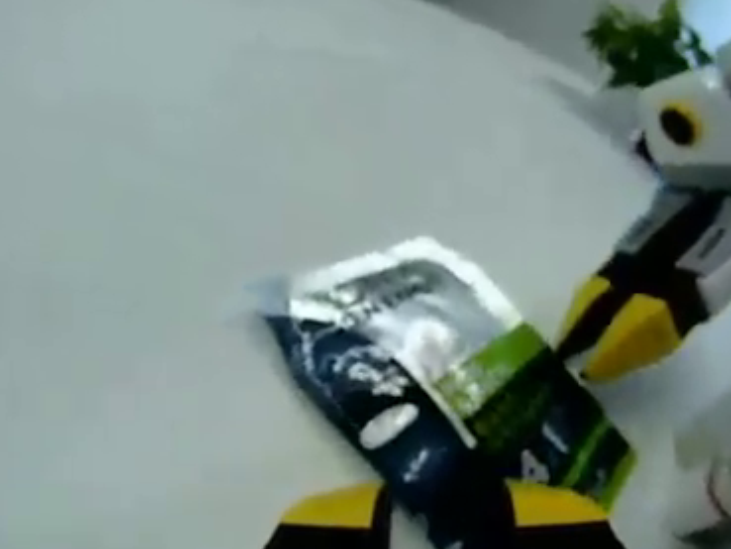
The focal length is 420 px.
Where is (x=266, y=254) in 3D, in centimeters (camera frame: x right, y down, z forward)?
(-4.0, -0.8, 16.8)

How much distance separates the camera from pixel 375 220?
0.209 m

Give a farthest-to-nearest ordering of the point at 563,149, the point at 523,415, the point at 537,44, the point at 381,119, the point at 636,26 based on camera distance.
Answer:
the point at 537,44, the point at 636,26, the point at 563,149, the point at 381,119, the point at 523,415

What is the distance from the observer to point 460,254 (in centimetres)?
21.8

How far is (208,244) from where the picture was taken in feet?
0.523

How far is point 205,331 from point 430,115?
0.278m

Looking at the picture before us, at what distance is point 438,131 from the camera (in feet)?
1.052

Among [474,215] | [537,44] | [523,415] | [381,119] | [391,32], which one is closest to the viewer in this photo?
[523,415]

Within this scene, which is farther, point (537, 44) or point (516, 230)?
point (537, 44)

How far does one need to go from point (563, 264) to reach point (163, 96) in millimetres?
278

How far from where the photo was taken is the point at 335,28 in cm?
42.6

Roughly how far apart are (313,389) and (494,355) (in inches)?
3.26

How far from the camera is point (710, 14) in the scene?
1.332m

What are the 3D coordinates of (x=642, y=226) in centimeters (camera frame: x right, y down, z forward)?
(15.5, -3.0, 20.0)

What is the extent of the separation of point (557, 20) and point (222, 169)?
2.591m

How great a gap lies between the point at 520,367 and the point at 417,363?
0.166ft

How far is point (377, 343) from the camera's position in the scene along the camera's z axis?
158 millimetres

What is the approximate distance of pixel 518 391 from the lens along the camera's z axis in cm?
16.4

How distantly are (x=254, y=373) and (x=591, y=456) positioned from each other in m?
0.145

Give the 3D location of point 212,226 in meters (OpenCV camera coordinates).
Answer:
(-0.063, -0.020, 0.166)

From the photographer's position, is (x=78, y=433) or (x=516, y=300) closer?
(x=78, y=433)

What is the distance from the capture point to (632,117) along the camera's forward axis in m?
0.761

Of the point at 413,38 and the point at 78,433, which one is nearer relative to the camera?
the point at 78,433
